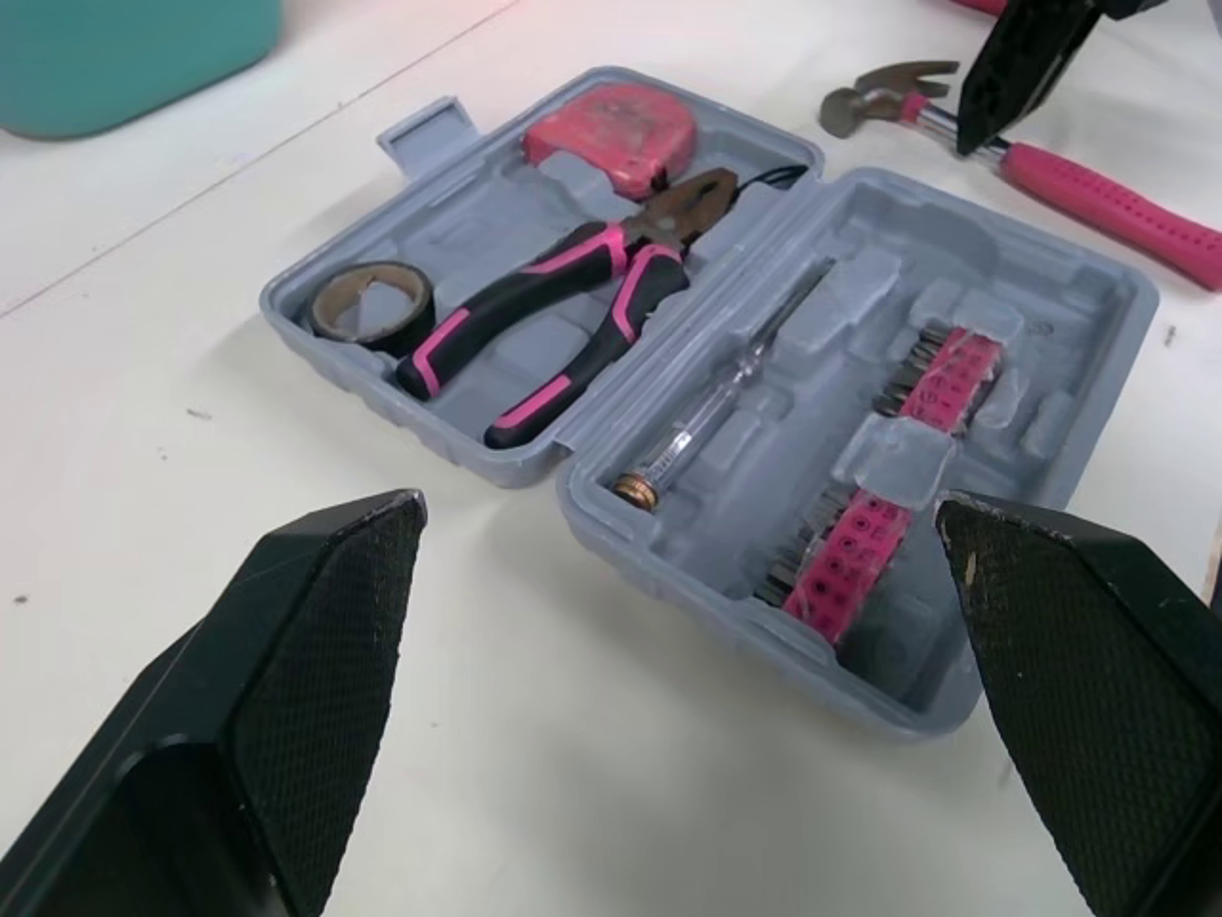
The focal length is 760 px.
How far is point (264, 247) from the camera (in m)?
0.299
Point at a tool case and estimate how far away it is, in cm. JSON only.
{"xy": [923, 256], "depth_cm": 28.2}
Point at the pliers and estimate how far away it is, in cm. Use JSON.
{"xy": [642, 247], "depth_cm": 27.4}
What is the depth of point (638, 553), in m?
0.199
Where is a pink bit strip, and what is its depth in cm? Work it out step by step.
Location: (833, 587)
Opposite edges: (821, 546), (876, 580)
Apparent size = √((876 - 821)² + (580 - 546)²) = 65 px
Physical size ≈ 1.7 cm
Distance from the camera = focal length · physical size / apparent size = 760 · 1.7 / 65 = 19.9 cm
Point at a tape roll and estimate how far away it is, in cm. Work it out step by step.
Location: (358, 306)
Opposite edges: (319, 289), (434, 319)
Apparent size = √((434 - 319)² + (319 - 289)²) = 119 px
Physical size ≈ 4.3 cm
Distance from the camera = focal length · physical size / apparent size = 760 · 4.3 / 119 = 27.5 cm
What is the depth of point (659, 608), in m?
0.210
